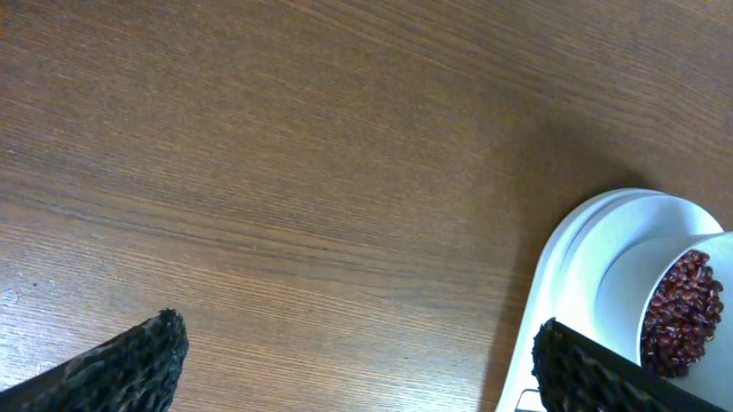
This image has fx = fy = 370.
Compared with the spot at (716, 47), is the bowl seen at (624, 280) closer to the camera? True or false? True.
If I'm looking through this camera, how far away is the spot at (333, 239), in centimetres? It's 26 cm away.
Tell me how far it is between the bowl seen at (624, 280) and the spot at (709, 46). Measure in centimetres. Best guess: 22 cm.
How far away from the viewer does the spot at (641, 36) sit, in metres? 0.29 m, roughly.
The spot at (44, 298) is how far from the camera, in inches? It's roughly 9 in from the lens.
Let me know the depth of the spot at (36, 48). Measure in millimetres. I'd estimate 219 mm.
